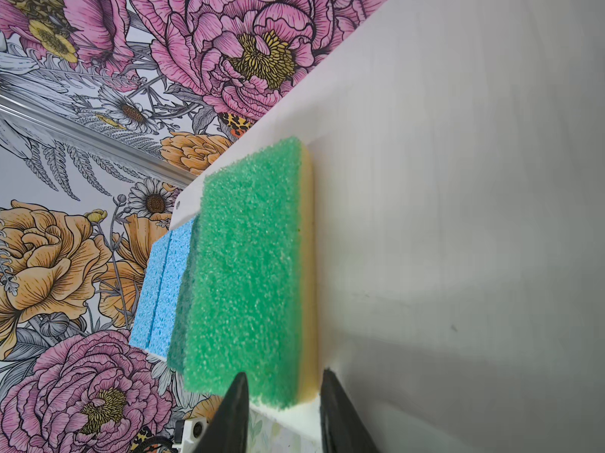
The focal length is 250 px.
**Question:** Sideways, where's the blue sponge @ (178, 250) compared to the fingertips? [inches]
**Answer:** left 4.3

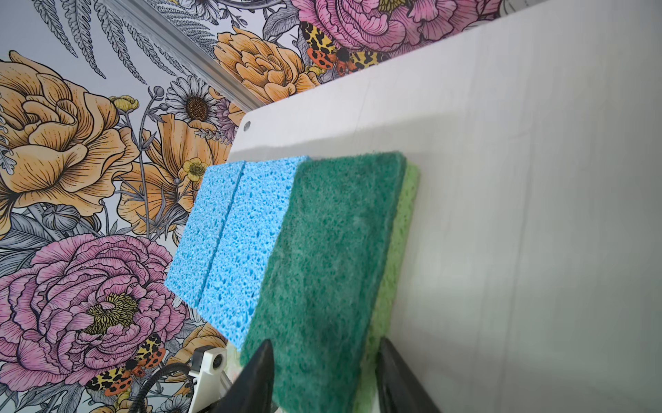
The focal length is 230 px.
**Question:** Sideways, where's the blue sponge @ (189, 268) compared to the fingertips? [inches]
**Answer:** left 4.7

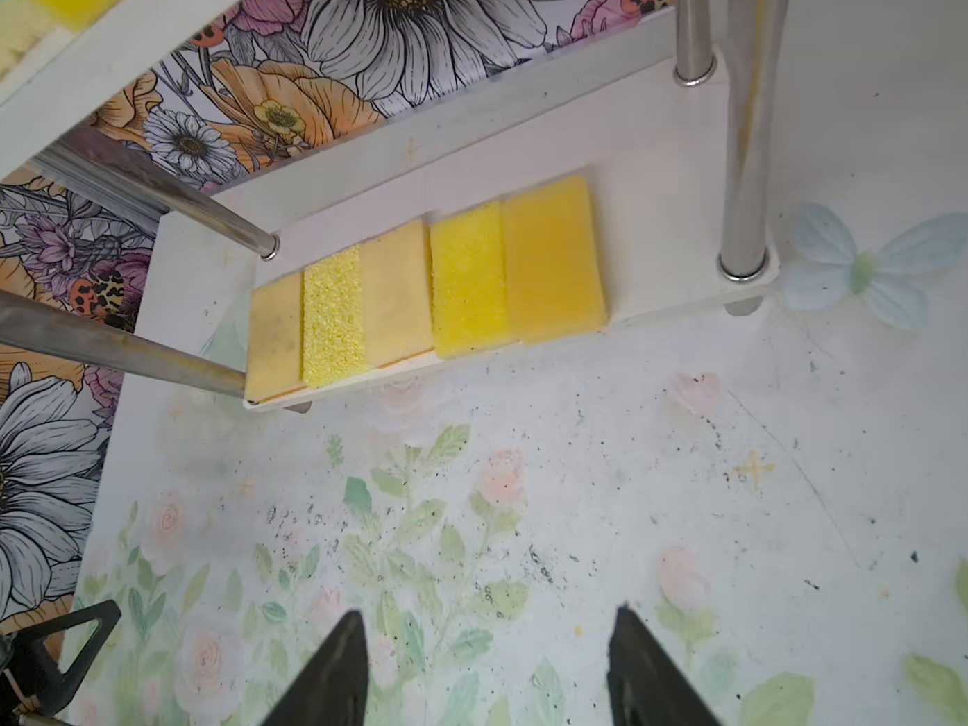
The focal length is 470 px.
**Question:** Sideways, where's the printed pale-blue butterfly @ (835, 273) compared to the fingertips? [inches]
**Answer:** right 10.1

